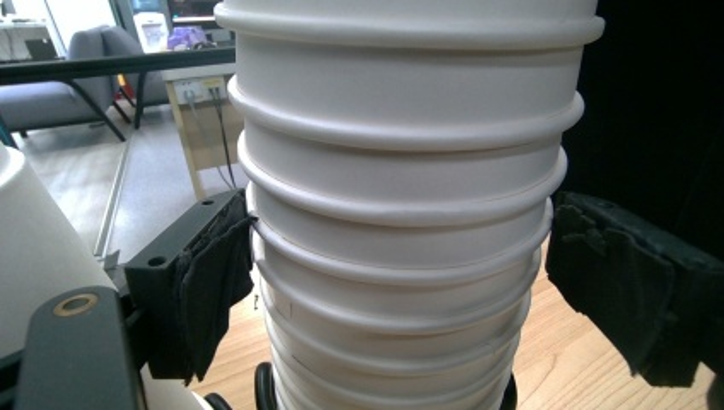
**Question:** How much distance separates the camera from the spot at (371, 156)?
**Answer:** 5.8 centimetres

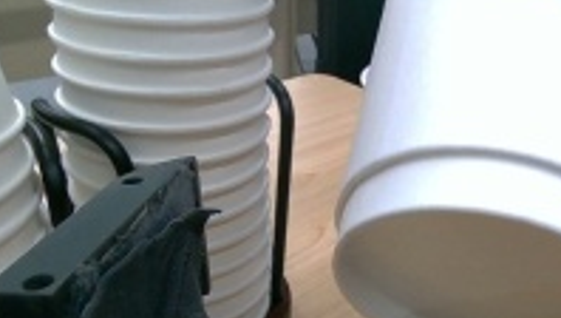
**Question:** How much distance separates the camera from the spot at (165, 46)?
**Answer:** 23.6 centimetres

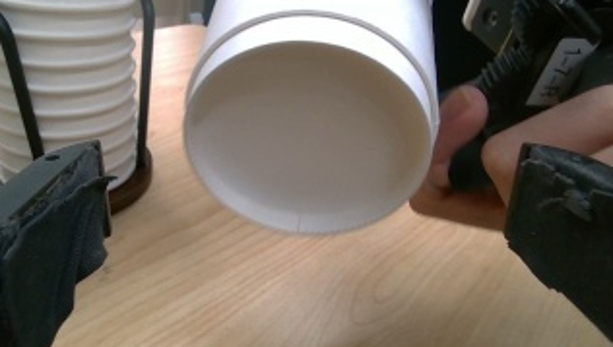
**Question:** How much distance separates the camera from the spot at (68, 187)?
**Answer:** 7.5 centimetres

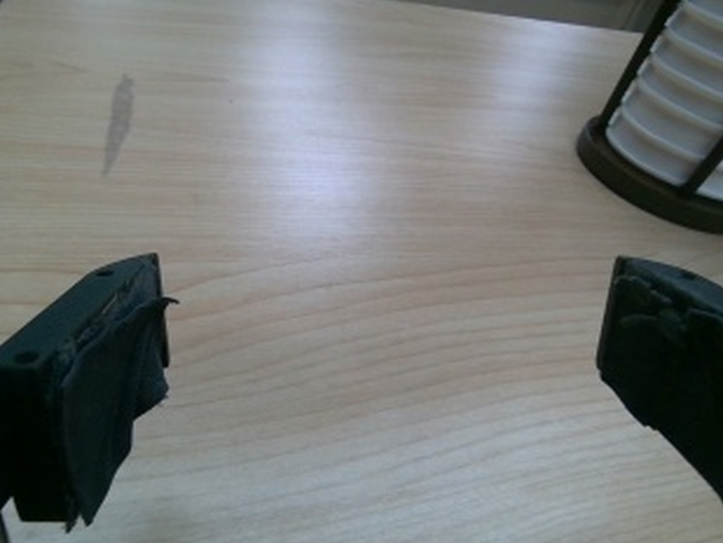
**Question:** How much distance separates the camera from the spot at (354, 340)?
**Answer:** 16.5 centimetres

